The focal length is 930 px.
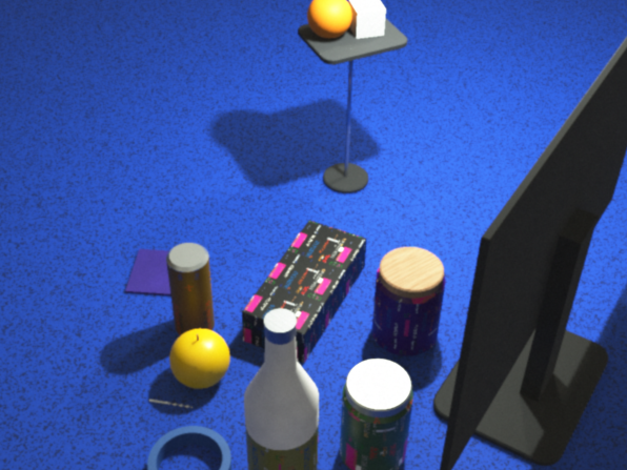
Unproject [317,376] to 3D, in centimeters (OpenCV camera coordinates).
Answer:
(0.5, 18.3, 120.2)

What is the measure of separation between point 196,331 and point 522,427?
0.420m

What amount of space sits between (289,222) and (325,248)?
0.470 feet

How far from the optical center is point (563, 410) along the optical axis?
3.783 feet

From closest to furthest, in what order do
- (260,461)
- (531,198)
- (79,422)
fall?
(531,198), (260,461), (79,422)

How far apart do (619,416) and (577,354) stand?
3.95 inches

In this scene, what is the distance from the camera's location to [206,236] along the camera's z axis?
4.597 ft

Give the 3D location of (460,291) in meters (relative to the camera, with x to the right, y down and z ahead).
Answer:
(0.209, 0.081, 1.320)

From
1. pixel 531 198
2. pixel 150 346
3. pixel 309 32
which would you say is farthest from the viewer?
pixel 309 32

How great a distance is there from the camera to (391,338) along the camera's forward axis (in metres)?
1.207

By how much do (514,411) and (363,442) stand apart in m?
0.224

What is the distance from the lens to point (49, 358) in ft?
4.009

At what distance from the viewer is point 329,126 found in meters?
1.615

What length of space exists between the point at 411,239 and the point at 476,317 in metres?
0.625

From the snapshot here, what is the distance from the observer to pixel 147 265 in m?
1.346

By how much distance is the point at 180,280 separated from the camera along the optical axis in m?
1.169

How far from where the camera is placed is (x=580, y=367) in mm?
1205

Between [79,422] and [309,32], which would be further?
[309,32]

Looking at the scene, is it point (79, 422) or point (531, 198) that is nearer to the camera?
point (531, 198)

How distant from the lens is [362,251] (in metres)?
1.318

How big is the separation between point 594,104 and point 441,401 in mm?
442

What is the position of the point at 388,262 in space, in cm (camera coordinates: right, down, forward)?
(9.6, 3.5, 118.3)
